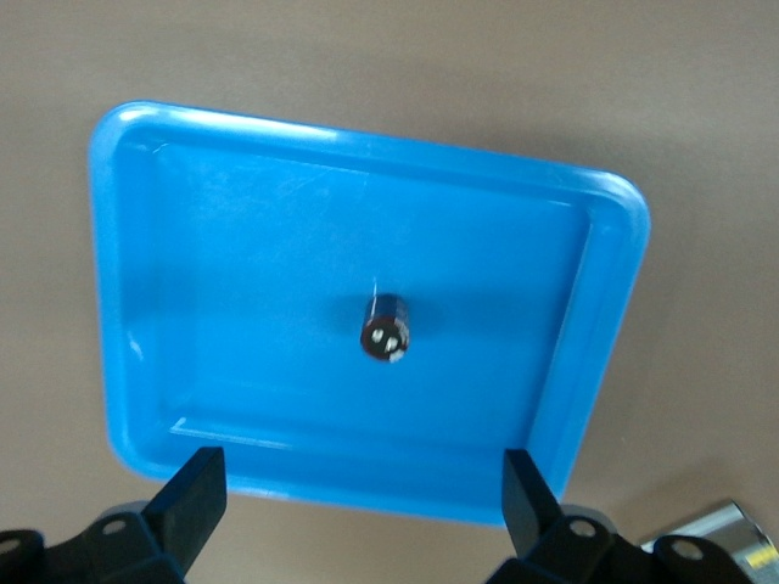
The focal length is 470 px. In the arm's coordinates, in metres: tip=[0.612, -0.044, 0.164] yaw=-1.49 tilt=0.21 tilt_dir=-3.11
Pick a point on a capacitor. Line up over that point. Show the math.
Capacitor: at (385, 335)
Where the gripper would land: (377, 340)
Offset right in the image ≈ 0.004 m
Offset up in the image ≈ 0.004 m
Image right, in the arm's axes = (cos(yaw), sin(yaw)) = (cos(-1.49), sin(-1.49)) = (0.081, -0.997)
Image up, in the arm's axes = (-sin(yaw), cos(yaw)) = (0.997, 0.081)
Move = offset right × image right + offset up × image up = 0.004 × (0.081, -0.997) + 0.004 × (0.997, 0.081) = (0.004, -0.004) m
Target = tip + move = (0.612, -0.044) + (0.004, -0.004) = (0.616, -0.048) m
Length of the move = √(0.004² + (-0.004)²) = 0.006 m
Lined up before moving (within 0.02 m)? 0.006 < 0.02, so yes
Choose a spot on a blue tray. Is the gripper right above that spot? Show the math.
Blue tray: at (250, 234)
Where the gripper would land: (377, 340)
Offset right in the image ≈ -0.085 m
Offset up in the image ≈ 0.057 m
Image right, in the arm's axes = (cos(yaw), sin(yaw)) = (cos(-1.49), sin(-1.49)) = (0.081, -0.997)
Image up, in the arm's axes = (-sin(yaw), cos(yaw)) = (0.997, 0.081)
Move = offset right × image right + offset up × image up = -0.085 × (0.081, -0.997) + 0.057 × (0.997, 0.081) = (0.050, 0.089) m
Target = tip + move = (0.612, -0.044) + (0.050, 0.089) = (0.662, 0.045) m
Length of the move = √(0.050² + 0.089²) = 0.102 m
Lined up (within 0.02 m)? 0.102 ≥ 0.02, so no
